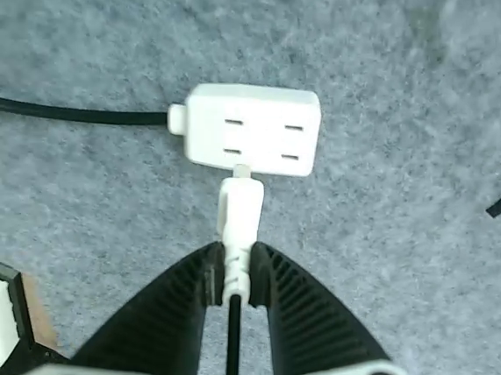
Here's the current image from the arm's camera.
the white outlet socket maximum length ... 6 centimetres
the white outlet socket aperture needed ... 3 centimetres
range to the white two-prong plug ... 13 centimetres
